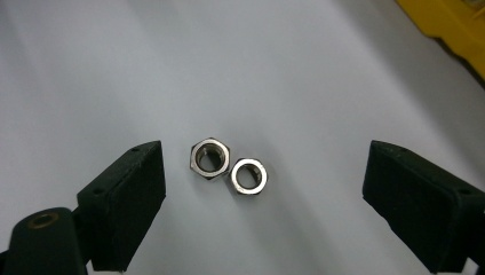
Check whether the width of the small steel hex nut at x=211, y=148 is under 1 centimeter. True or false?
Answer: false
